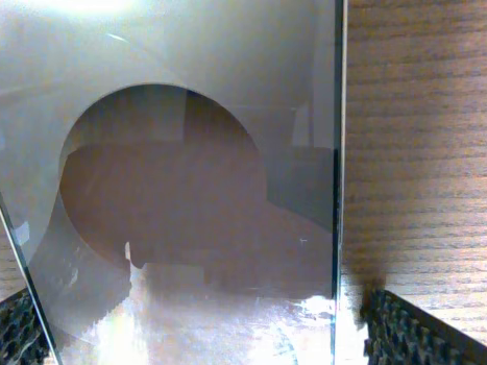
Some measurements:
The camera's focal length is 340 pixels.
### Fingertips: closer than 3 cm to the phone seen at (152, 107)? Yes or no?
No.

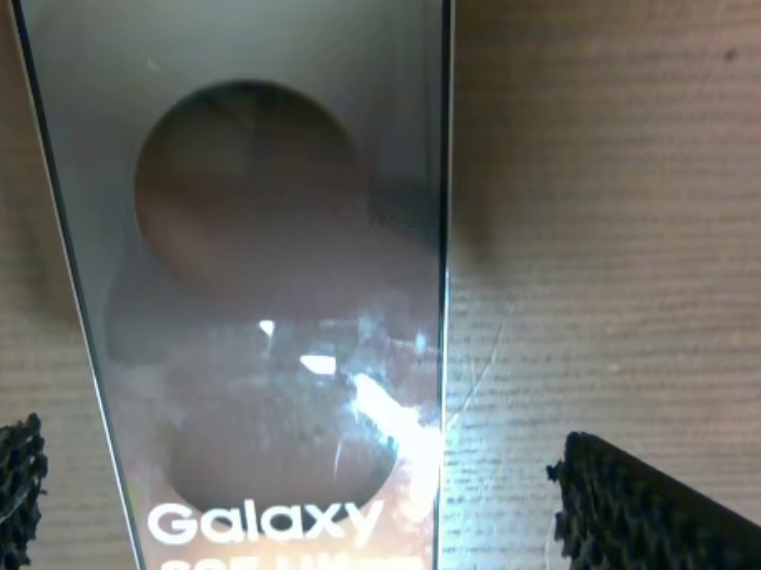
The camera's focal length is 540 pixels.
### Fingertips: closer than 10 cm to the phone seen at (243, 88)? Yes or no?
Yes.

